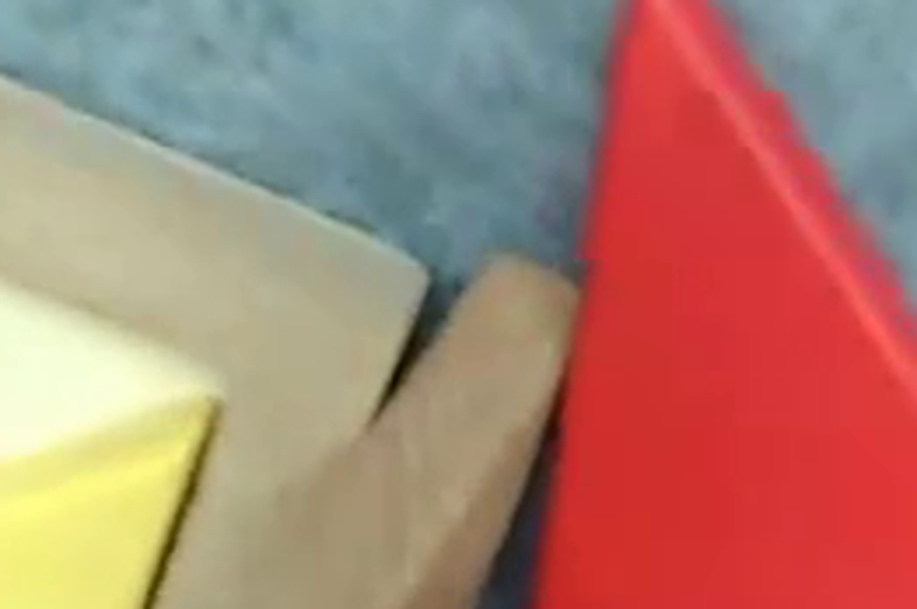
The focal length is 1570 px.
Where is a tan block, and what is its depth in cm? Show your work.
Location: (432, 502)
Edges: (322, 471), (501, 542)
Size in the image = √((501 − 322)² + (542 − 471)²) = 193 px
Physical size ≈ 1.3 cm
Depth = focal length × physical size / size in the image = 1570 × 1.3 / 193 = 10.6 cm
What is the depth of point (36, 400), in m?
0.10
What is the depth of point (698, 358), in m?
0.09
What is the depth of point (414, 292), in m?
0.09
